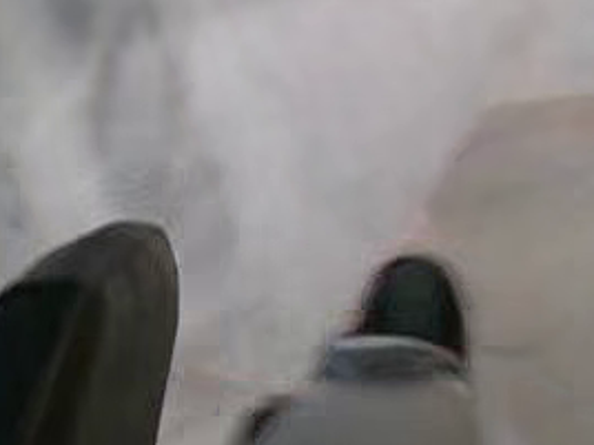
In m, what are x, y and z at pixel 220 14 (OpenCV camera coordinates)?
(-0.058, -0.157, 0.665)

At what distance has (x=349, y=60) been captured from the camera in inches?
25.08

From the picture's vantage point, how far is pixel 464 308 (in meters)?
0.636

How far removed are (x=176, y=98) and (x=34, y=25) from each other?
0.515 feet

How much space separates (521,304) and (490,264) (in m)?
0.035

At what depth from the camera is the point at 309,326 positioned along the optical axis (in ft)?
2.145

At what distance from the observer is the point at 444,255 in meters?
0.636

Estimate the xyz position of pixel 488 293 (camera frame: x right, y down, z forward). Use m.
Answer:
(0.135, 0.049, 0.633)

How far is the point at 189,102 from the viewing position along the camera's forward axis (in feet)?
2.168

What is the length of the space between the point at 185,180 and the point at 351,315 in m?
0.157

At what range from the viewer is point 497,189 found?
0.628 meters

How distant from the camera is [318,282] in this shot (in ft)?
2.133

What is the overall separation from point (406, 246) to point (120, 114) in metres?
0.239

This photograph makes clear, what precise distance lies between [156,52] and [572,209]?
0.328m

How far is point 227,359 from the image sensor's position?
66.5 cm

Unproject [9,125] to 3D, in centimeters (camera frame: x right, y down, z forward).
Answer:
(-23.1, -7.9, 71.2)

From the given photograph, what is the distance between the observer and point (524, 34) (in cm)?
62.1
